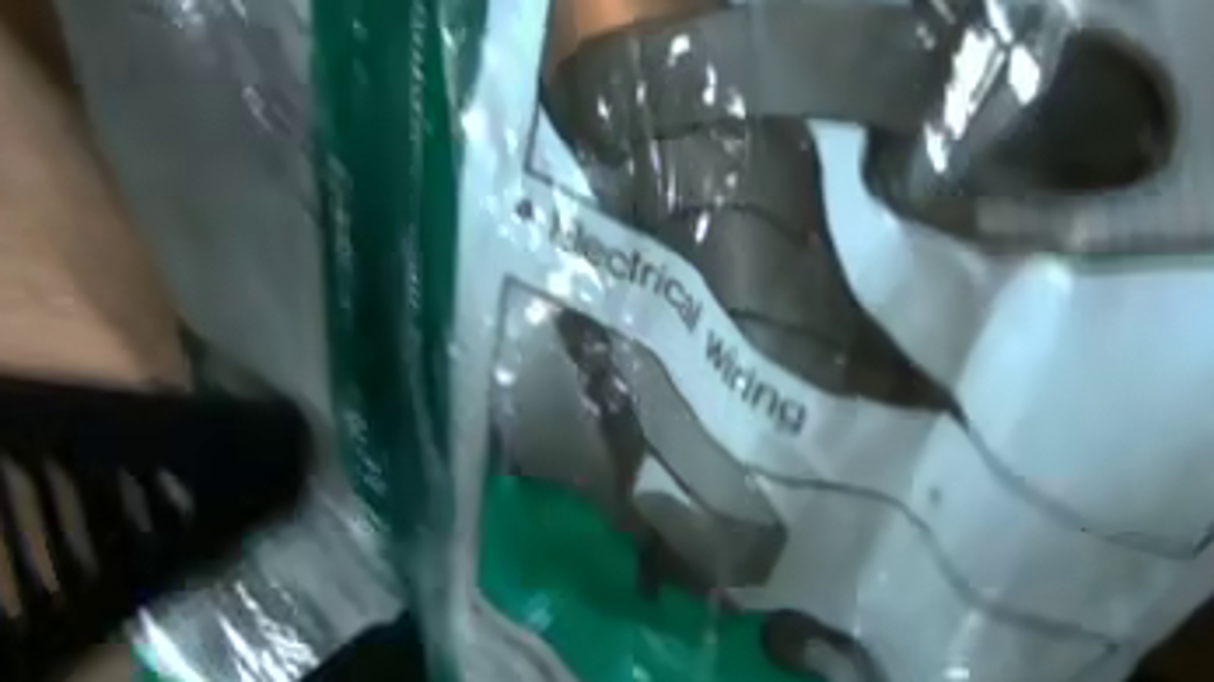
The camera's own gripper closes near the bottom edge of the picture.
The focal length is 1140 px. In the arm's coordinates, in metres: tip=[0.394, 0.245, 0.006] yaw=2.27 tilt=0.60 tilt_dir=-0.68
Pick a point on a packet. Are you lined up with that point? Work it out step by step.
Packet: at (1030, 337)
Going straight down, the gripper lands at: (831, 560)
Gap right in the picture ≈ 0.019 m
Gap up in the picture ≈ 0.038 m
Picture right, in the arm's axes = (cos(yaw), sin(yaw)) = (cos(2.27), sin(2.27)) = (-0.644, 0.765)
Picture up, in the arm's axes = (-sin(yaw), cos(yaw)) = (-0.765, -0.644)
Move = gap right × picture right + gap up × picture up = 0.019 × (-0.644, 0.765) + 0.038 × (-0.765, -0.644) = (-0.041, -0.010) m
Goal = tip + move = (0.394, 0.245) + (-0.041, -0.010) = (0.353, 0.235) m
Length of the move = √((-0.041)² + (-0.010)²) = 0.042 m
Lined up (within 0.02 m)? 0.042 ≥ 0.02, so no
